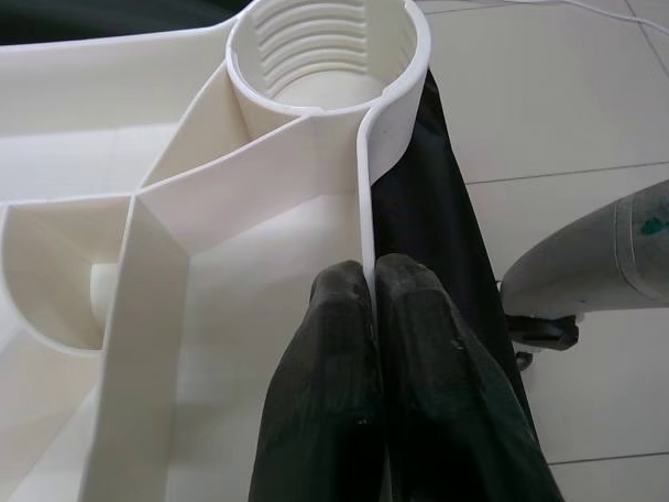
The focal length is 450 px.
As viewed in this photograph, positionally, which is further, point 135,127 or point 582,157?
point 582,157

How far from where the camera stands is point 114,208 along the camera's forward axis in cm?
13.9

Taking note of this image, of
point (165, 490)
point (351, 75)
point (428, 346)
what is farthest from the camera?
point (351, 75)

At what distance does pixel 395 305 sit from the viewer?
0.066 meters

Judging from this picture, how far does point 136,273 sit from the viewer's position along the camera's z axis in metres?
0.129

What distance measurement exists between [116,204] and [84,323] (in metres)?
0.038

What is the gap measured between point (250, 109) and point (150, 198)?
0.041 metres

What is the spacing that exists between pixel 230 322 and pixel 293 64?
0.089 metres

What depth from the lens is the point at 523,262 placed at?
514mm

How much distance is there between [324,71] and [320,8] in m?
0.020

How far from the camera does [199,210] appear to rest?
0.136m

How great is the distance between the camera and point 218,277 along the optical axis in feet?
0.435

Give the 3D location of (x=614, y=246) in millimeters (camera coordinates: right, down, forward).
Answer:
(222, -4, 356)

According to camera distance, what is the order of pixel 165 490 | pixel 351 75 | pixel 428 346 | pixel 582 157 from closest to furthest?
pixel 428 346
pixel 165 490
pixel 351 75
pixel 582 157

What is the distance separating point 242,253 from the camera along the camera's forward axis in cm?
13.4

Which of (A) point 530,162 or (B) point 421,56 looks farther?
(A) point 530,162

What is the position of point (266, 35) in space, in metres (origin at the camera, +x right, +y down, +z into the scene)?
(-0.023, -0.074, 0.153)

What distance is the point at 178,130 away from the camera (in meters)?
0.153

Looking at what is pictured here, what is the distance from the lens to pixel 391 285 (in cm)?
6.8

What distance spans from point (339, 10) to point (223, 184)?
7.1 centimetres

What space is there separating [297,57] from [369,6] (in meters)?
0.029

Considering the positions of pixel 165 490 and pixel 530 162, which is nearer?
pixel 165 490

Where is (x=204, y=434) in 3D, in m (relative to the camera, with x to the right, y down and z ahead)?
(-0.038, 0.053, 0.131)
